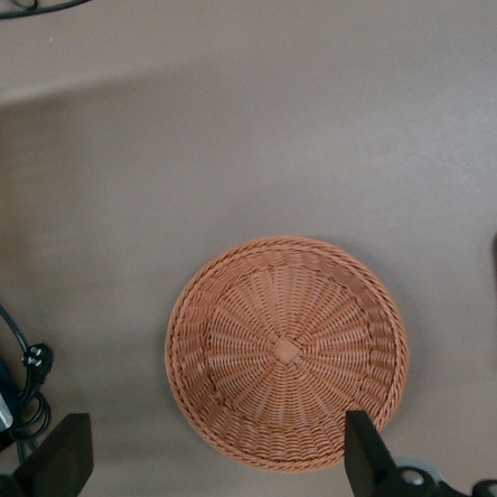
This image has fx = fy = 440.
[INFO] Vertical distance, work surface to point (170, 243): 0 mm
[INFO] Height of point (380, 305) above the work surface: 50 mm
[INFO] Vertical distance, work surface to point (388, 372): 43 mm
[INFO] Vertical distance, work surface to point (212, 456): 0 mm
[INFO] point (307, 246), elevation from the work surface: 51 mm
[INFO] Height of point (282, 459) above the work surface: 47 mm
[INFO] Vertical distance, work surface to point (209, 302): 22 mm
